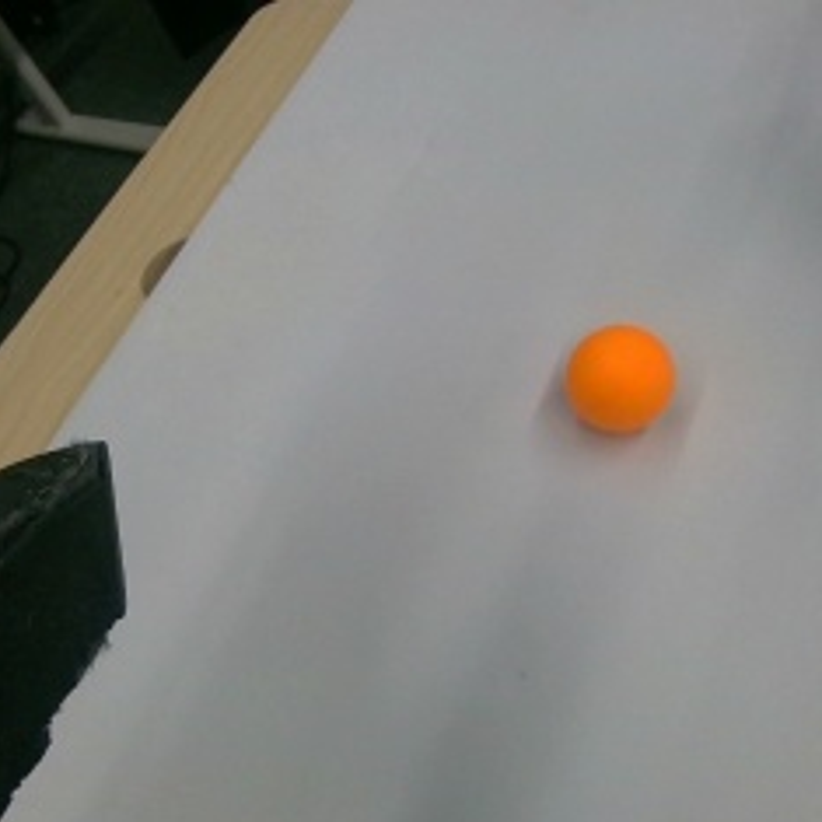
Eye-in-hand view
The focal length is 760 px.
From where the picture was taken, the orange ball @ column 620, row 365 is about 27 cm away.
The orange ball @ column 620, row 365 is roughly 4 cm across.
